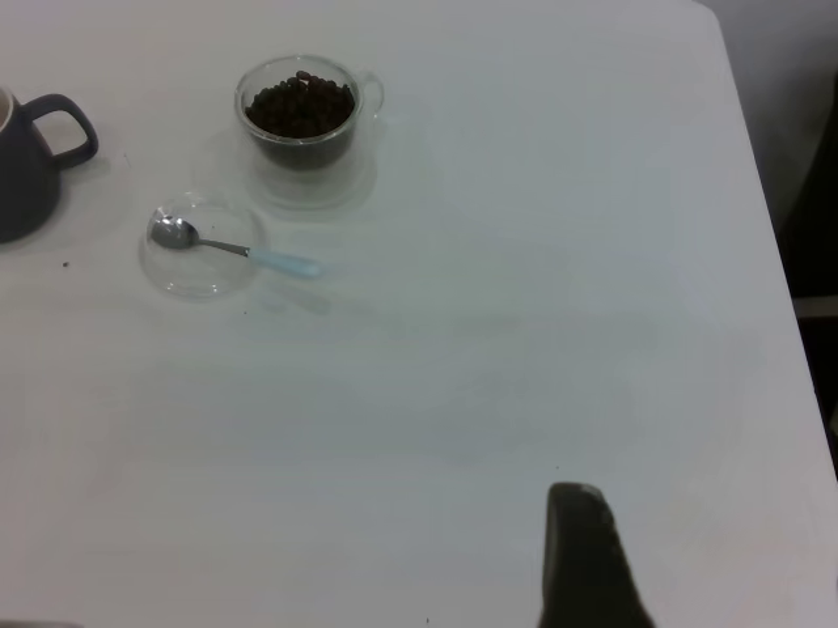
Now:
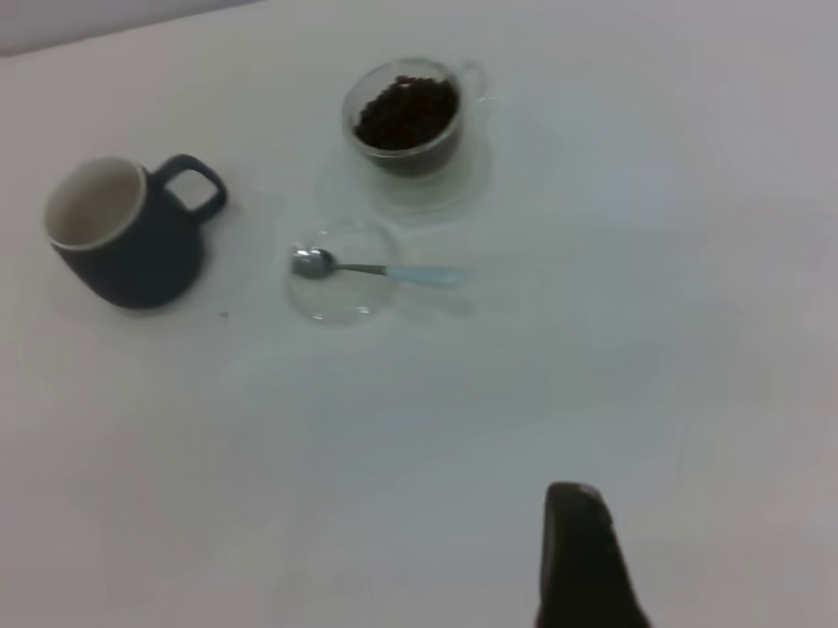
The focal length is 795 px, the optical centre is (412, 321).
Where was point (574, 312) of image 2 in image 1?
[425, 330]
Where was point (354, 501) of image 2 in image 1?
[166, 477]
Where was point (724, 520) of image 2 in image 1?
[525, 545]
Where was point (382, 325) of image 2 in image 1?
[235, 307]
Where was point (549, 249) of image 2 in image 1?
[413, 267]
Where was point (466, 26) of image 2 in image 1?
[375, 47]
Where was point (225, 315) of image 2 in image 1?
[68, 266]
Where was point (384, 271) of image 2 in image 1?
[247, 253]
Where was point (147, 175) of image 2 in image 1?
[16, 105]
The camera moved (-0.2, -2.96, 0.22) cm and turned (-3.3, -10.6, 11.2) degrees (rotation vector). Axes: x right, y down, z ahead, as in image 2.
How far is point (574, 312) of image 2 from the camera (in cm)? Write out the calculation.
Same point in image 1: (425, 330)
Lens distortion: small
Without the rotation = (425, 330) rotated by (3.3, 10.6, -11.2) degrees = (570, 267)
Parallax in y = 267 − 312 = -45 px
Pixels from centre = 267 − 321 = -54 px
Depth = (focal length × move down − pixels from centre × move ahead) / parallax = (795 × (-2.96) − (-54) × 0.22) / (-45) = (-2353.2 − (-11.88)) / (-45) = -2341.32 / (-45) = 52.0 cm
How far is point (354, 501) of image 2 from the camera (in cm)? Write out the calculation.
Same point in image 1: (166, 477)
Lens distortion: small
Without the rotation = (166, 477) rotated by (3.3, 10.6, -11.2) degrees = (350, 454)
Parallax in y = 454 − 501 = -47 px
Pixels from centre = 454 − 321 = 133 px
Depth = (focal length × move down − pixels from centre × move ahead) / parallax = (795 × (-2.96) − 133 × 0.22) / (-47) = (-2353.2 − 29.26) / (-47) = -2382.46 / (-47) = 50.7 cm
